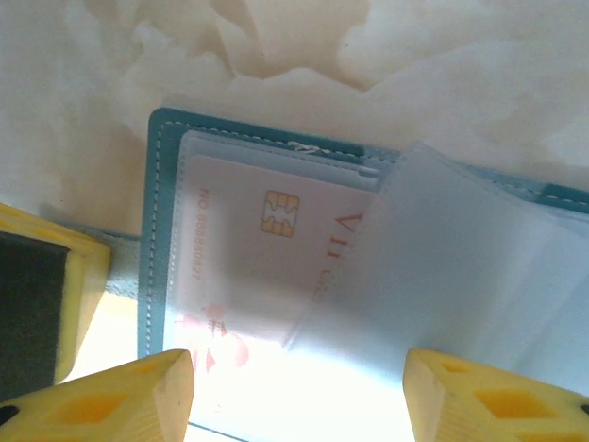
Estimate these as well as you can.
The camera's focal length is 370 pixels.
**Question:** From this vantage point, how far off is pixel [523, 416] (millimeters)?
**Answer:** 68 mm.

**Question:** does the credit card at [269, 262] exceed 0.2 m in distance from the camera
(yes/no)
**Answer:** No.

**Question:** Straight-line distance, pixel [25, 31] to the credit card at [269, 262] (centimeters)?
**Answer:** 9.7 cm.

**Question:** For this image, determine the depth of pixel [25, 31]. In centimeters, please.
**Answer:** 10.7 cm.

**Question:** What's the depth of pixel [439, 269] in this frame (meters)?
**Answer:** 0.095 m.

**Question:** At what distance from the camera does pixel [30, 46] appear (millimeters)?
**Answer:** 108 mm.

